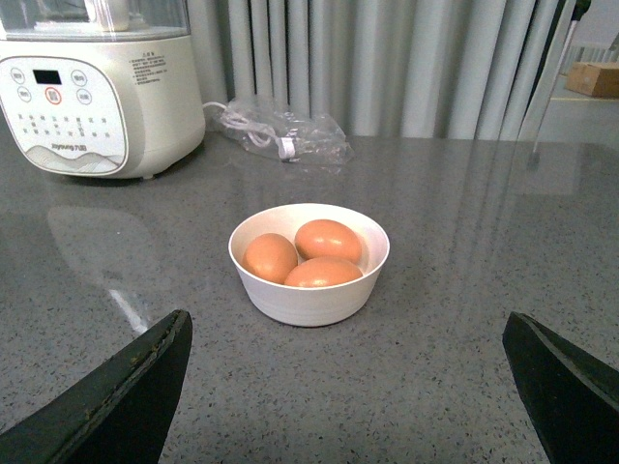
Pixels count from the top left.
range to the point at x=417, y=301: 30.0 centimeters
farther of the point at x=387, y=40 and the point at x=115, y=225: The point at x=387, y=40
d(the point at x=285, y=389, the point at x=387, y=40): 58.5 centimeters
